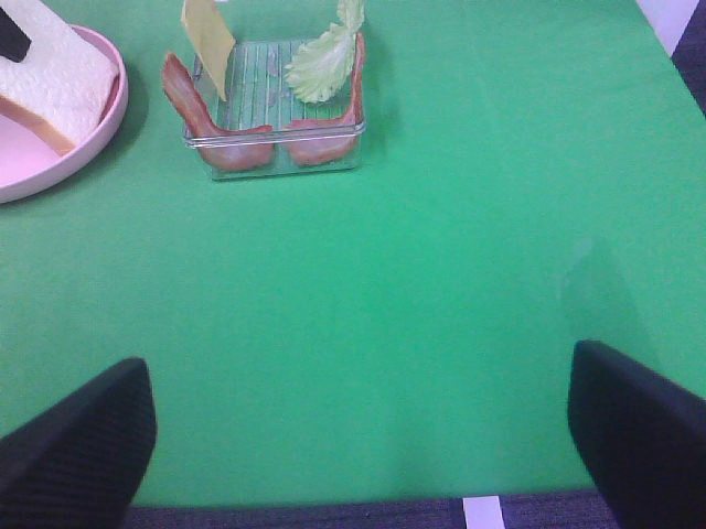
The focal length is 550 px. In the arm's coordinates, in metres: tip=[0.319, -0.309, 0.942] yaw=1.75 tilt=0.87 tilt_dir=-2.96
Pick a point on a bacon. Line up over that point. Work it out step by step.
Bacon: pixel (232, 157)
Where the gripper would land: (345, 486)
Offset right in the picture ~ -0.086 m
Offset up in the picture ~ 0.230 m
Picture right, in the arm's axes = (cos(yaw), sin(yaw)) = (cos(1.75), sin(1.75)) = (-0.178, 0.984)
Picture up, in the arm's axes = (-sin(yaw), cos(yaw)) = (-0.984, -0.178)
Move = offset right * picture right + offset up * picture up = -0.086 * (-0.178, 0.984) + 0.230 * (-0.984, -0.178) = (-0.211, -0.126) m
Target = tip + move = (0.319, -0.309) + (-0.211, -0.126) = (0.108, -0.435) m
Distance to move = sqrt((-0.211)**2 + (-0.126)**2) = 0.246 m
Lined up already (within 0.02 m)? 0.246 >= 0.02, so no
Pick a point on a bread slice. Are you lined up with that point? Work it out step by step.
Bread slice: pixel (55, 93)
Where the gripper would land: (345, 486)
Offset right in the picture ~ -0.237 m
Offset up in the picture ~ 0.300 m
Picture right, in the arm's axes = (cos(yaw), sin(yaw)) = (cos(1.75), sin(1.75)) = (-0.178, 0.984)
Picture up, in the arm's axes = (-sin(yaw), cos(yaw)) = (-0.984, -0.178)
Move = offset right * picture right + offset up * picture up = -0.237 * (-0.178, 0.984) + 0.300 * (-0.984, -0.178) = (-0.253, -0.287) m
Target = tip + move = (0.319, -0.309) + (-0.253, -0.287) = (0.066, -0.596) m
Distance to move = sqrt((-0.253)**2 + (-0.287)**2) = 0.383 m
Lined up (within 0.02 m)? 0.383 >= 0.02, so no
